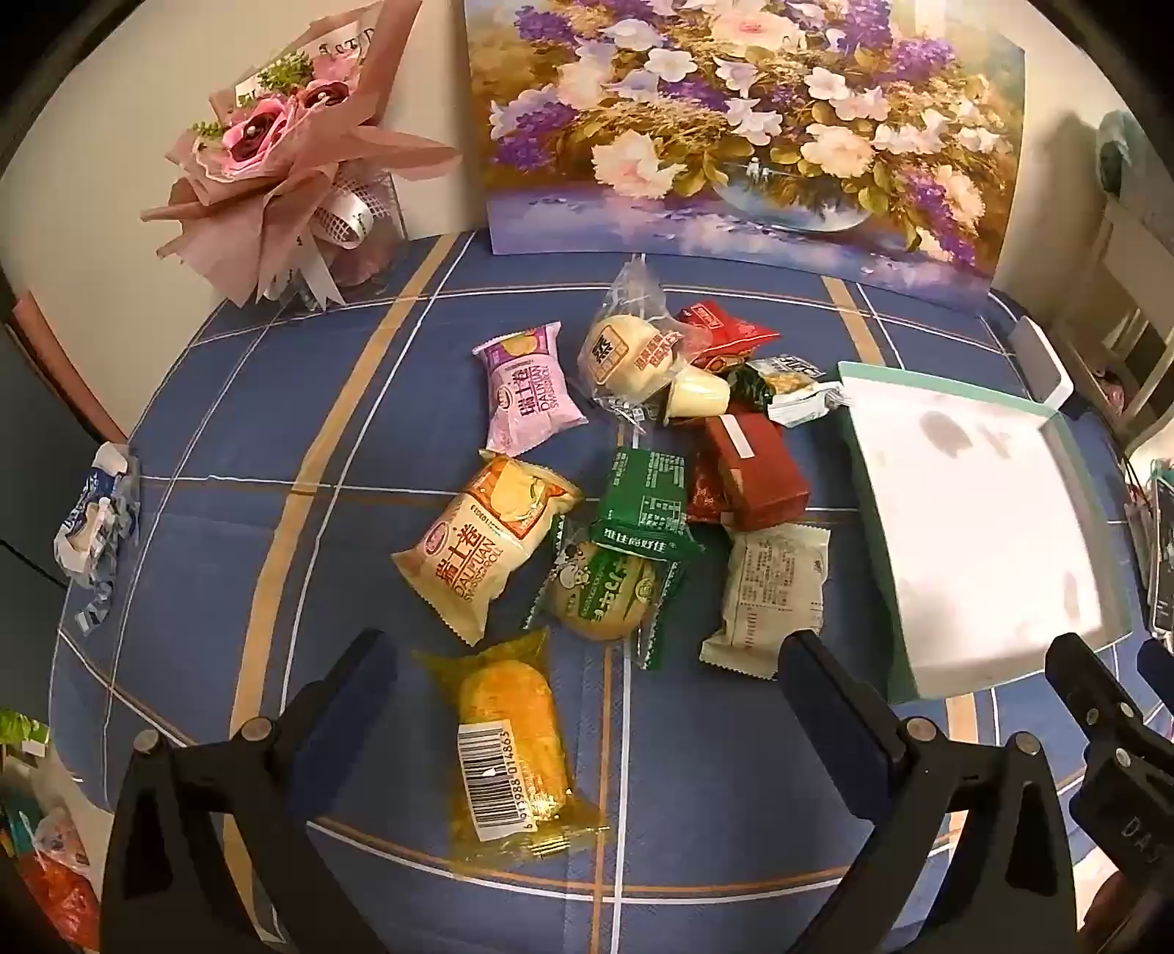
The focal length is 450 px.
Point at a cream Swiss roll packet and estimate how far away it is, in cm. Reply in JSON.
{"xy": [485, 544], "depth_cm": 21.8}
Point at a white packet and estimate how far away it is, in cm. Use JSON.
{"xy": [771, 595], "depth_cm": 20.4}
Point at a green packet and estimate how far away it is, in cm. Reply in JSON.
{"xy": [646, 507], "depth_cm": 20.7}
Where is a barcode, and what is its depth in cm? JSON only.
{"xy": [491, 783], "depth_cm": 15.0}
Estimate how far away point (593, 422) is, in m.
0.291
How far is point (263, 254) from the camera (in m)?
0.285
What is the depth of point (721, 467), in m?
0.230
